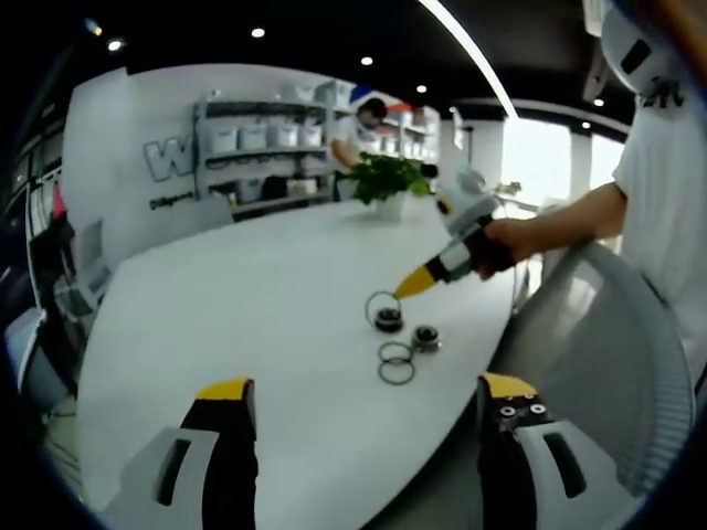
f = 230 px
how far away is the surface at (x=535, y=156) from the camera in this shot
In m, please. It's 3.444 meters away.
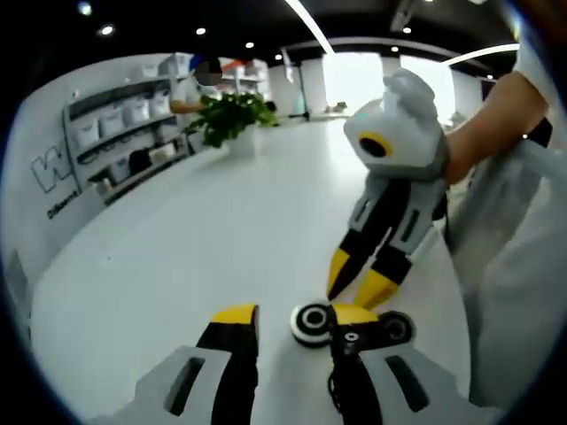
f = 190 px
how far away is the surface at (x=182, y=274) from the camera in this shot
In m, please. It's 0.216 meters away.
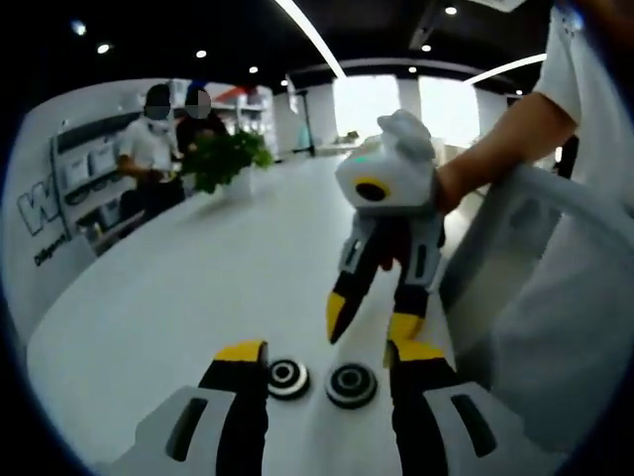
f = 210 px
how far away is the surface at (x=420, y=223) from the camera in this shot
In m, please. It's 0.163 meters away.
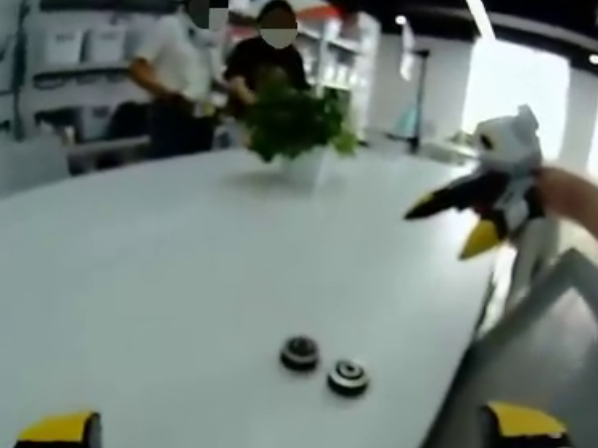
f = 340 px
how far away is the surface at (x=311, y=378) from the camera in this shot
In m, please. It's 0.328 meters away.
